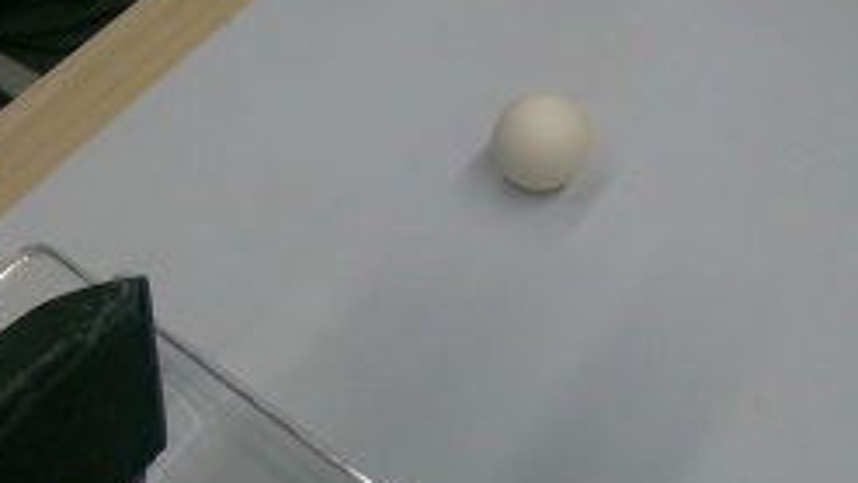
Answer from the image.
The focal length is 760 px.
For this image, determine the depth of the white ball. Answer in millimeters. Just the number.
297

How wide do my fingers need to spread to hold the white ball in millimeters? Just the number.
39

